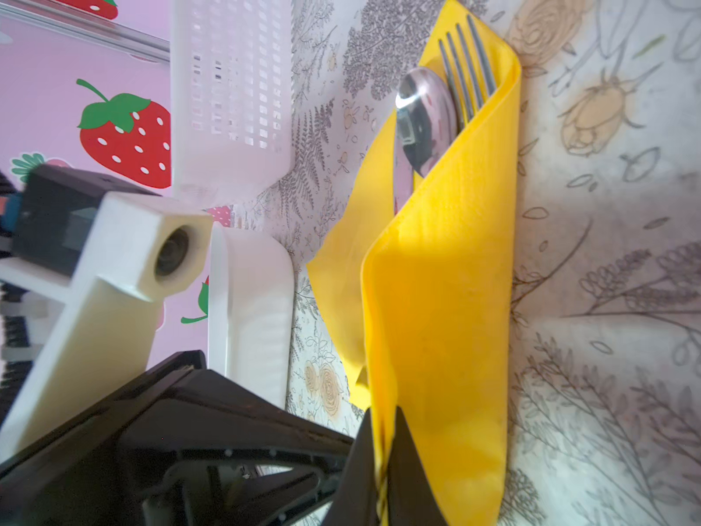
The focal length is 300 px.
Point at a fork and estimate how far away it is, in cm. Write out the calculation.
Position in the image: (468, 104)
Endpoints: (446, 77), (490, 67)
Size in pixels = √((490 − 446)² + (77 − 67)²) = 45 px
Physical size ≈ 1.9 cm
Depth = focal length × physical size ÷ size in pixels = 300 × 1.9 ÷ 45 = 12.7 cm
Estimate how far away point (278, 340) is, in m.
0.303
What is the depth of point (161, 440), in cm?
9.8
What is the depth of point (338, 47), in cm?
23.1
